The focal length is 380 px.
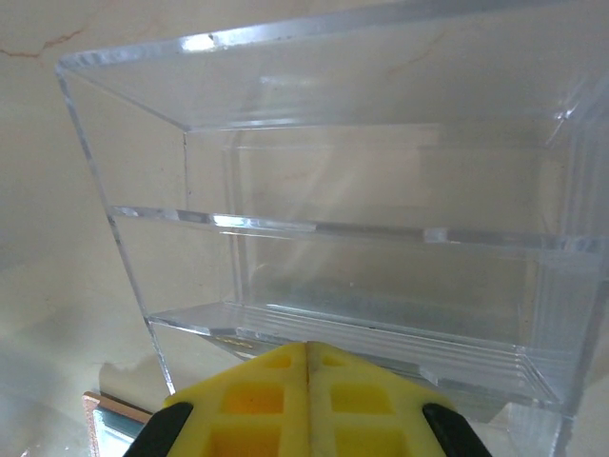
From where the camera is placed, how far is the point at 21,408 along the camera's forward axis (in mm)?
264

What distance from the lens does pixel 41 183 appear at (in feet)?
0.62

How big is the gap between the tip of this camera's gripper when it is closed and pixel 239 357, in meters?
0.08

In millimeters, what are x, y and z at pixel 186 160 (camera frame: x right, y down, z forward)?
(-46, -27, 148)

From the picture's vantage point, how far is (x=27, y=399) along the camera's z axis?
0.843ft

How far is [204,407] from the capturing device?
0.203 feet

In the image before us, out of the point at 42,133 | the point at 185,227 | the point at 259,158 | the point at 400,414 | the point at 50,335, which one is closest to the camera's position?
the point at 400,414

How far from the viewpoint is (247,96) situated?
130 mm

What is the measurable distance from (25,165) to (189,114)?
4.37 inches

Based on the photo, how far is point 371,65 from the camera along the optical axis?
0.365ft

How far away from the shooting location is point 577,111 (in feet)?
0.28

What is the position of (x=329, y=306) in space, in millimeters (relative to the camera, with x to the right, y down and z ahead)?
(10, 29, 139)

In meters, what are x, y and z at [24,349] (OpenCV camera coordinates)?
(-0.181, 0.079, 0.240)

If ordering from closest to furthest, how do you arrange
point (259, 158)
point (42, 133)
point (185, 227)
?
point (259, 158) < point (185, 227) < point (42, 133)

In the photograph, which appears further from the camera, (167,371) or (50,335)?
(50,335)

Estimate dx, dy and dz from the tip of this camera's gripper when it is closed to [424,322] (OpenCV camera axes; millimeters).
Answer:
(40, -2, 32)

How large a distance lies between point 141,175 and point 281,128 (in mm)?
70

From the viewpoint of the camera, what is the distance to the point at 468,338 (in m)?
0.12

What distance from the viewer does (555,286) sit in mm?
98

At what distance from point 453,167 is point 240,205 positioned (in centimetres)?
7.6

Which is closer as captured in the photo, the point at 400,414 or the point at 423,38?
the point at 400,414

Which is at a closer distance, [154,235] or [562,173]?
[562,173]

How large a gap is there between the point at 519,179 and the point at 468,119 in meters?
0.02

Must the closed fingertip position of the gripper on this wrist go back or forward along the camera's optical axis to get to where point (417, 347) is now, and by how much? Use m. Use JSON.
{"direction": "forward", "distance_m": 0.029}

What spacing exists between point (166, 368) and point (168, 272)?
0.06 m

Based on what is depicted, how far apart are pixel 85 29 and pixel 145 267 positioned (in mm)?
102

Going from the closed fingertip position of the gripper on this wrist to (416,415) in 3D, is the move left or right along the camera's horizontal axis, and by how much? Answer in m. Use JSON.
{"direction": "right", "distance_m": 0.017}
